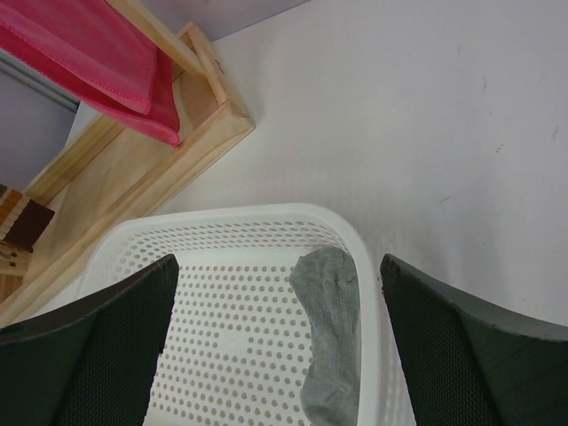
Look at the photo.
fingertip-to-grey sock distance = 174 millimetres
the perforated white basket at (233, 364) ahead of fingertips along the tool axis = 34 millimetres
the perforated white basket lateral position vs fingertips = 48 millimetres left
